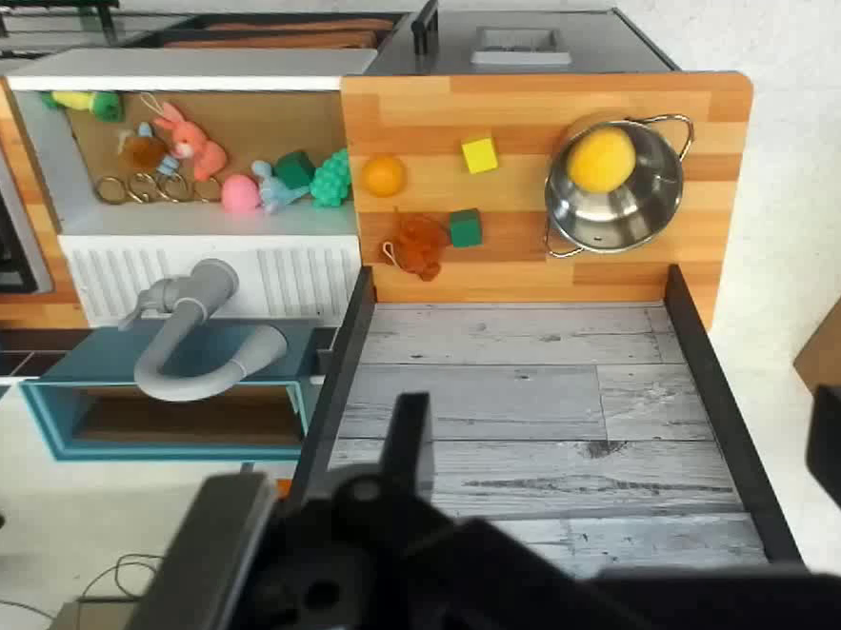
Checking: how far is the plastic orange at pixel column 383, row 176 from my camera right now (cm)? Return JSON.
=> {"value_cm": 69.0}
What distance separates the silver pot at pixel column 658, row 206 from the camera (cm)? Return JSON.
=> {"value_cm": 70.2}
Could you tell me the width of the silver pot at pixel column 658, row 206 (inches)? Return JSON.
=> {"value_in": 5.3}
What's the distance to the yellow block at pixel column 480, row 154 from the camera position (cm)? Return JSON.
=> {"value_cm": 67.3}
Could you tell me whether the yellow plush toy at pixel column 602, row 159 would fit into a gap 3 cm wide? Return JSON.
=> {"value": false}
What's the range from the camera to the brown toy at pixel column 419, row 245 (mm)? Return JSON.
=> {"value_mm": 719}
